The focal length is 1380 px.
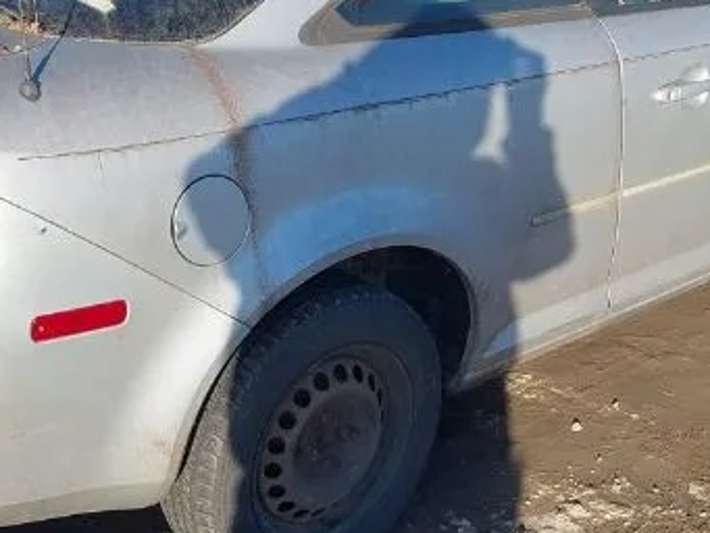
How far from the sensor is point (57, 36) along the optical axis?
262cm

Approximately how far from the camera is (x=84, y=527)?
324 centimetres

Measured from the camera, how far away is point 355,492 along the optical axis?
314cm

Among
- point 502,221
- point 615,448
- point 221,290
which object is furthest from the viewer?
point 615,448

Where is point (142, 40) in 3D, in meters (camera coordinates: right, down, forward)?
(-0.41, -0.44, 2.62)

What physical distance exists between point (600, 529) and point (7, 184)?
5.70ft

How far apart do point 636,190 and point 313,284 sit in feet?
3.26

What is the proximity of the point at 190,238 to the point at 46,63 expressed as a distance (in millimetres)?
418

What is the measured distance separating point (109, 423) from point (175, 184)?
18.1 inches

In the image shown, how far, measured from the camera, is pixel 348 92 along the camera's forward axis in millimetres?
2732

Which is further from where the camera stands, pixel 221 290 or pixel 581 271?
pixel 581 271

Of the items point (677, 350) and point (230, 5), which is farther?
point (677, 350)

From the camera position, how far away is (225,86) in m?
2.58

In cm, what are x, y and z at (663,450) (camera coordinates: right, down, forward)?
(80, 47, 367)

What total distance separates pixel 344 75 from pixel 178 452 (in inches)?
31.9

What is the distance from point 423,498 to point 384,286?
0.62 meters

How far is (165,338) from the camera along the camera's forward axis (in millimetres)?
2534

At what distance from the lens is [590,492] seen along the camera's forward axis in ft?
11.4

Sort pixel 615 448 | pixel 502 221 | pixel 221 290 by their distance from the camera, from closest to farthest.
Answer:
1. pixel 221 290
2. pixel 502 221
3. pixel 615 448

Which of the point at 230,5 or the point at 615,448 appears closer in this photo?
the point at 230,5

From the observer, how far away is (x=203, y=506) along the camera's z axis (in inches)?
110

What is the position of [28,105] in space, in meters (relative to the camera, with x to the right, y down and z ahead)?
(-0.57, -0.28, 2.38)

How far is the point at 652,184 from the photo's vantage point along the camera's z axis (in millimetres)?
3454
